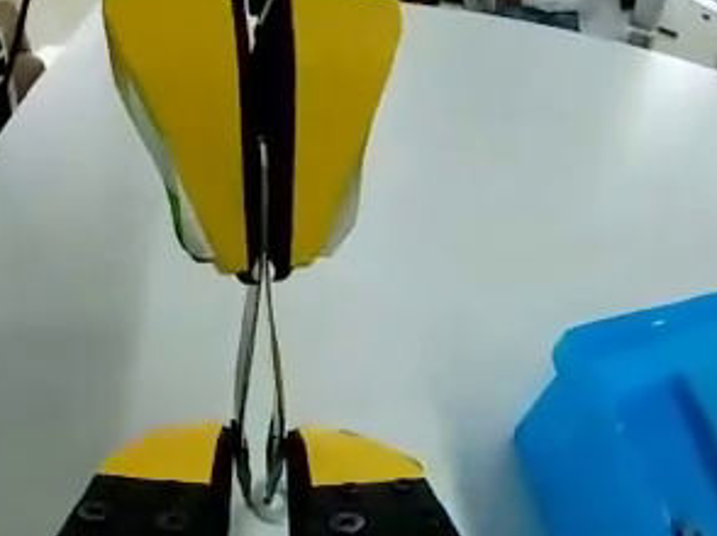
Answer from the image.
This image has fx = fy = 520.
**How far is the point at x=362, y=291 beyond the point at x=232, y=405 as seen from the camera?**
0.053 metres

**Compute the depth of the point at x=181, y=132 in camera coordinates.**
0.071 metres

**Estimate the camera's range to the point at x=625, y=220.**
0.312 metres

**Which of the point at x=513, y=220 and the point at x=191, y=342 is the camera farther from?**
The point at x=513, y=220

**i need the depth for the point at x=59, y=254**
0.206 metres

